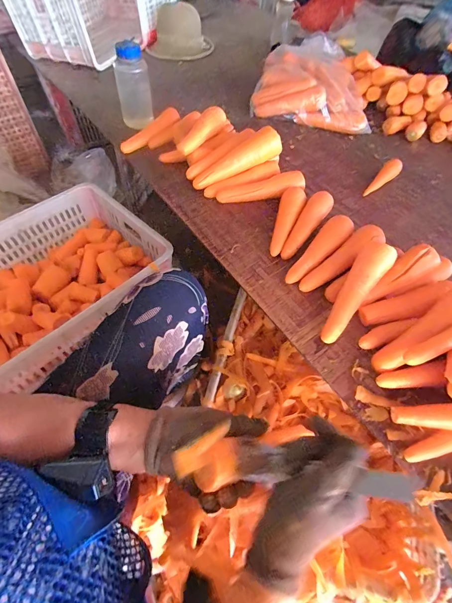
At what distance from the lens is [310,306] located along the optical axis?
20.62 inches

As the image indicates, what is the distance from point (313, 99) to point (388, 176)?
30.5cm

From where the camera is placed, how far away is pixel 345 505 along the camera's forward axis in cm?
25.3

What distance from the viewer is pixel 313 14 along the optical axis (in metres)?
1.818

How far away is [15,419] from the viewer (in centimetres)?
31.4

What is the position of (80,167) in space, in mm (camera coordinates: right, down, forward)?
(-549, -506, 1105)

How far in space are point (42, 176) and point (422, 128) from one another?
136.0 centimetres

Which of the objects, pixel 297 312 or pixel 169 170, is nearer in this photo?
pixel 297 312

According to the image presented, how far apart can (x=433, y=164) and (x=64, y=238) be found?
1.038 metres

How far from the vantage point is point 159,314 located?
386 mm

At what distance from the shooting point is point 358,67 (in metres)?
0.953

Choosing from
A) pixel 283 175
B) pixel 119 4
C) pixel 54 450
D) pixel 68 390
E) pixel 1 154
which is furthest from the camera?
pixel 119 4

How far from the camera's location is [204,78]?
1125mm

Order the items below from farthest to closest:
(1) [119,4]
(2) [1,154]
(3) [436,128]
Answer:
(1) [119,4] → (2) [1,154] → (3) [436,128]

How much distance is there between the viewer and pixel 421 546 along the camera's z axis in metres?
0.402

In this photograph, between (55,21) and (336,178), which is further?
(55,21)

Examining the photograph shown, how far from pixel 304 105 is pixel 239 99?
0.654 feet

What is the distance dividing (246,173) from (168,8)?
0.894 m

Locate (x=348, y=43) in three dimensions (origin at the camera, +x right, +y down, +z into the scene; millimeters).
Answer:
(491, -1033, 1171)

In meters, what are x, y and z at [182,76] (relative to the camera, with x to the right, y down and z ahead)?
(-0.165, -0.850, 1.107)

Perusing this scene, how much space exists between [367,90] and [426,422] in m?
0.987

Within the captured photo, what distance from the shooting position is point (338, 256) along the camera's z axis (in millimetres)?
547

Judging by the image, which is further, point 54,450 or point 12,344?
point 12,344
